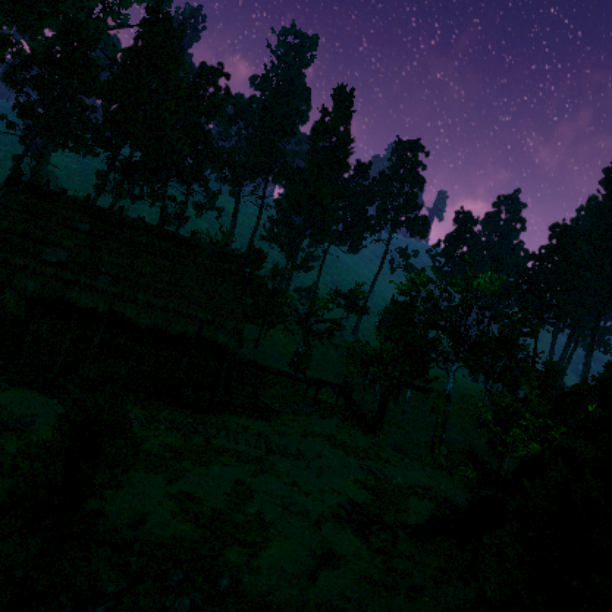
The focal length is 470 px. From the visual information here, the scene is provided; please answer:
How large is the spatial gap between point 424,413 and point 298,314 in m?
17.4

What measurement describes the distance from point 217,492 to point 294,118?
2541 inches

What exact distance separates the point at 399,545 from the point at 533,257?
2240 inches

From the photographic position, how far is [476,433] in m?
47.3

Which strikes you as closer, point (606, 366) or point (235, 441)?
point (606, 366)

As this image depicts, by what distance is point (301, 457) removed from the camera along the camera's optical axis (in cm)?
1977

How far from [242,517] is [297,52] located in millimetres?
68851

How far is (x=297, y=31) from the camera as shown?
67419 mm

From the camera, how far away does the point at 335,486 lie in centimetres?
1753

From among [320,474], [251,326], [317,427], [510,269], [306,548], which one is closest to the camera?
[306,548]

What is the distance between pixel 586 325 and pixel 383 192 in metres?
33.9

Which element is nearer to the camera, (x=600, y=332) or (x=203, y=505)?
(x=203, y=505)

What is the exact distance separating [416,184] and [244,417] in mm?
51931

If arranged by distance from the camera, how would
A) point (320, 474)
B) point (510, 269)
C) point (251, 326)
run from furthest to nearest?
point (510, 269)
point (251, 326)
point (320, 474)

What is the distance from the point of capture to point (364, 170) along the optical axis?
215 ft

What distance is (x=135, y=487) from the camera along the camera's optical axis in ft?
42.9

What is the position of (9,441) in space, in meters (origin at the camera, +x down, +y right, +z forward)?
(3.76, -8.44, 13.75)

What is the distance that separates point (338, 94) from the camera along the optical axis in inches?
2431

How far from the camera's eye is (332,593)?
37.1 ft

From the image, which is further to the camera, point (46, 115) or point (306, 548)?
point (46, 115)

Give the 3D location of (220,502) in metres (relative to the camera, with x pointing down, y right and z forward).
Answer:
(5.30, -2.36, 13.70)

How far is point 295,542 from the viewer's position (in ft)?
42.1

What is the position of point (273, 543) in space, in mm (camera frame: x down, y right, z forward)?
(5806, -821, 12568)
